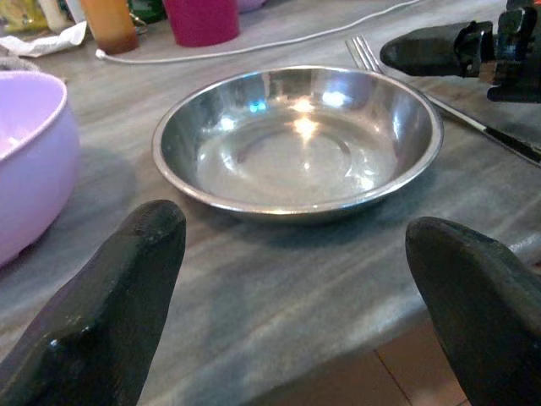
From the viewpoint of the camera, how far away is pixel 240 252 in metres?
0.160

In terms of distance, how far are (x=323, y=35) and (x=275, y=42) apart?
55mm

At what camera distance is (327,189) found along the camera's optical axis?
0.610ft

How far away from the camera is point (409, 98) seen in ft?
0.663

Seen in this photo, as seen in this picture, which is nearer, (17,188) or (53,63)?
(17,188)

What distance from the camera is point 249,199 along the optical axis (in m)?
0.185

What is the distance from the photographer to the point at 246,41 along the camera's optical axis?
15.82 inches

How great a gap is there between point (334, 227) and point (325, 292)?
0.116ft

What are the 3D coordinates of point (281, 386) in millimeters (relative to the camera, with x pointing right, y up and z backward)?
(2, -64, -118)

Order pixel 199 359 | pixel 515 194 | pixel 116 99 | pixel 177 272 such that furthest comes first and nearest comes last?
pixel 116 99
pixel 515 194
pixel 199 359
pixel 177 272

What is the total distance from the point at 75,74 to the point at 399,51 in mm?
341

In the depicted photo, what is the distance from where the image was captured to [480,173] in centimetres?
18.2

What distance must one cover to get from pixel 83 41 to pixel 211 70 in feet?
0.799

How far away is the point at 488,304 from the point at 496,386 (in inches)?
0.60

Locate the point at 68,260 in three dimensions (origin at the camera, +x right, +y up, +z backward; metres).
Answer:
(-0.101, -0.029, -0.167)

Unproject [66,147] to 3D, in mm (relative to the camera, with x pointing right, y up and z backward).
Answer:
(-97, 25, -158)

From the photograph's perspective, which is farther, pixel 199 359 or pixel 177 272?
pixel 199 359

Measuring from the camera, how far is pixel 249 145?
0.222 m

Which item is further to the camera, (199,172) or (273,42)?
(273,42)

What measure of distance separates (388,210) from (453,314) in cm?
9.4

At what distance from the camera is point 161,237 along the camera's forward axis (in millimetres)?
80

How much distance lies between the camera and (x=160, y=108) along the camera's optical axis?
0.286 m

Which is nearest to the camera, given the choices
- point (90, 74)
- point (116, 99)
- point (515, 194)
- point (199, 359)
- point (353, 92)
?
point (199, 359)
